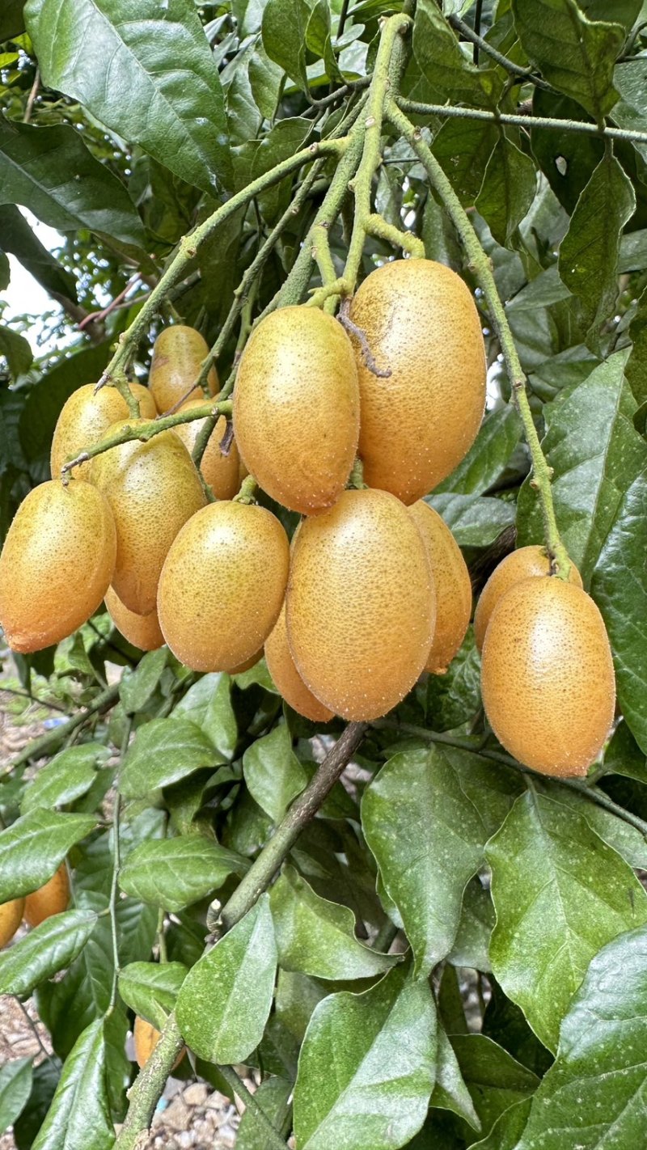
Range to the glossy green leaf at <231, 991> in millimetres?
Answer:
180
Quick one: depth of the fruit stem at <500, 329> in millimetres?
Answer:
155
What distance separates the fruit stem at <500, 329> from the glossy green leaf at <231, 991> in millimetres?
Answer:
109
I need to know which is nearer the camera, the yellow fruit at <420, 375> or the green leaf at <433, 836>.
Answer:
yellow fruit
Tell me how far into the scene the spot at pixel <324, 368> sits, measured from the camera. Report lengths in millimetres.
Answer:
136
